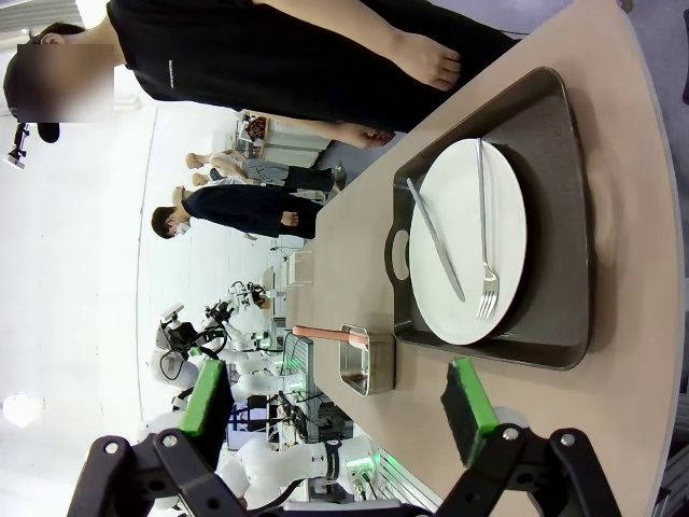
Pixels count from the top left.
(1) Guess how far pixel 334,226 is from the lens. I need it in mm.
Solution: 1150 mm
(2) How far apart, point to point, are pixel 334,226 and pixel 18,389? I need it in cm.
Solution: 499.2 cm
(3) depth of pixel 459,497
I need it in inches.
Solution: 3.1 in
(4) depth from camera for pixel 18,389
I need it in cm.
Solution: 348.3 cm
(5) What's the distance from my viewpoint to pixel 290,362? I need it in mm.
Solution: 2830 mm
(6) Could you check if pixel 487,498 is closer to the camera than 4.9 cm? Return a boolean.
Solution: false
